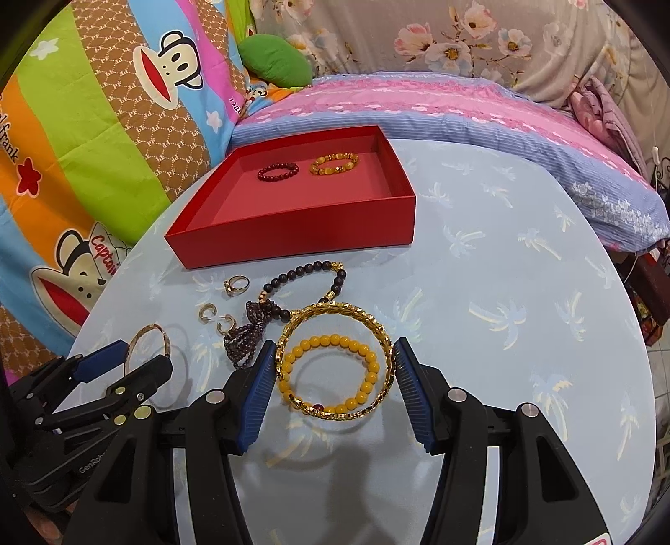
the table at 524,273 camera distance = 19.1 centimeters
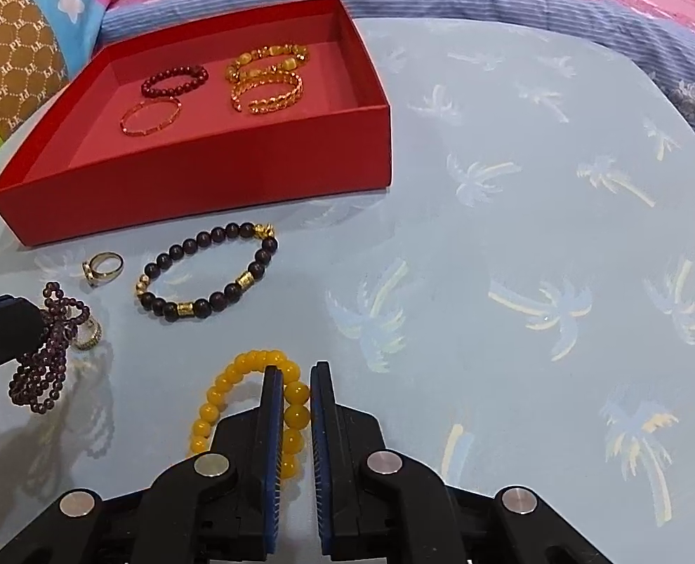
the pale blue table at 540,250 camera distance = 20.1 centimeters
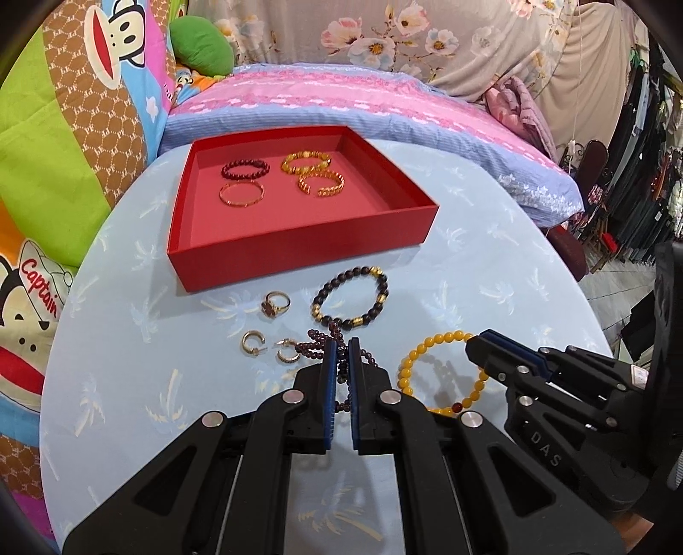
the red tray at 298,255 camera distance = 21.5 centimeters
